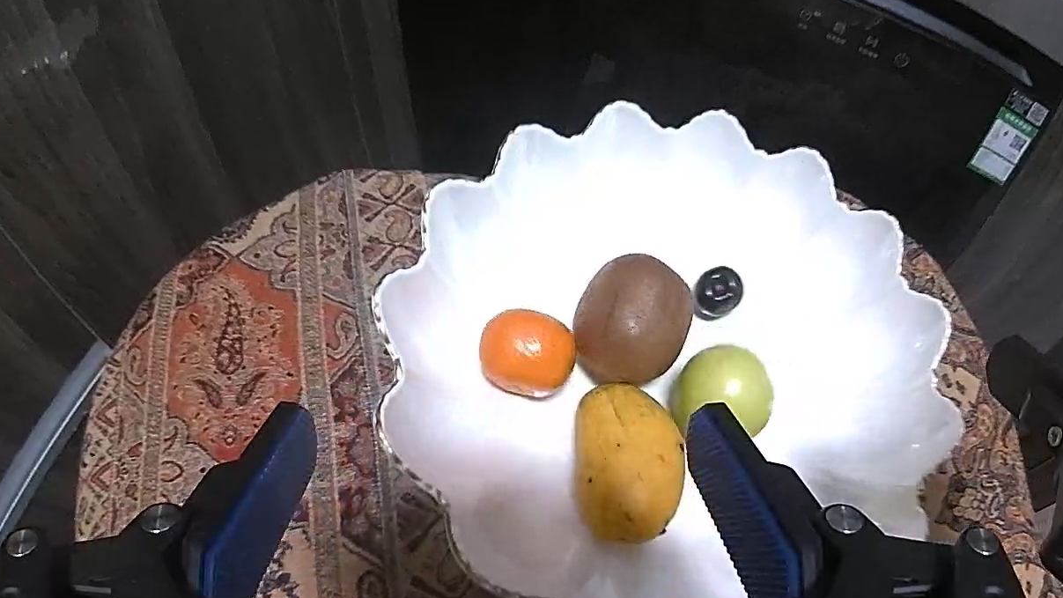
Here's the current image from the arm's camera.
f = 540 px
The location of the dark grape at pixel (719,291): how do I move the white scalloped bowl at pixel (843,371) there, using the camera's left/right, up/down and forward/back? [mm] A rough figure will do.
72 mm left, 45 mm up and 22 mm forward
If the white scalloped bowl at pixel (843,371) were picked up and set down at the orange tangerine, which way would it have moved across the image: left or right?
Left
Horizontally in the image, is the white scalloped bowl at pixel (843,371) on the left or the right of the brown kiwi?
Right
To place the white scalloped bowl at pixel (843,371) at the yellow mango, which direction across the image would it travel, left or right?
Left
